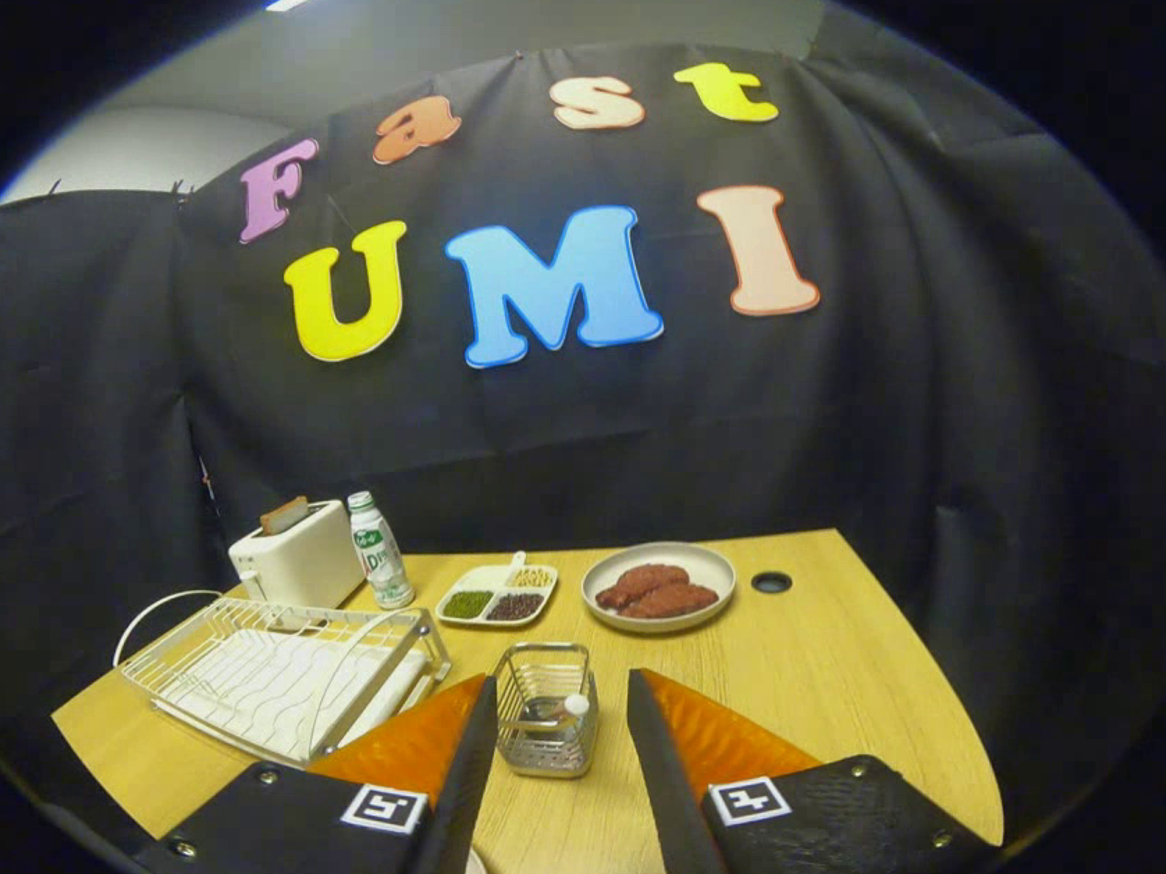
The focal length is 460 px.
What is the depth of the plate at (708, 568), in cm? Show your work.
Physical span ≈ 20.1 cm
Opposite edges: (582, 587), (733, 587)
Apparent span = 733 - 582 = 151 px
Depth = focal length · physical span / apparent span = 460 · 20.1 / 151 = 61.2 cm
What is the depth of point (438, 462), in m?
0.826
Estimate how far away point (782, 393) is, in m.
0.706
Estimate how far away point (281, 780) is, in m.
0.062
